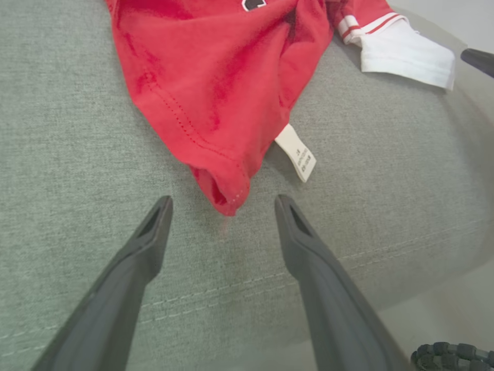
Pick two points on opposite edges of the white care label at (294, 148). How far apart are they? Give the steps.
Real span: about 3.4 cm
Opposite edges: (282, 130), (311, 173)
Span in pixels = sqrt((311 - 282)^2 + (173 - 130)^2) = 52 px
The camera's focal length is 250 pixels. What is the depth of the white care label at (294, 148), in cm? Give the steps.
Distance = focal length * real span / span in pixels = 250 * 3.4 / 52 = 16.3 cm
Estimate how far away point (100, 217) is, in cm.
11.9
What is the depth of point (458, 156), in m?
0.217
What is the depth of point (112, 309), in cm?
6.3
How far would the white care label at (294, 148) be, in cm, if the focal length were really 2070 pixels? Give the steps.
Distance = focal length * real span / span in pixels = 2070 * 3.4 / 52 = 135.3 cm
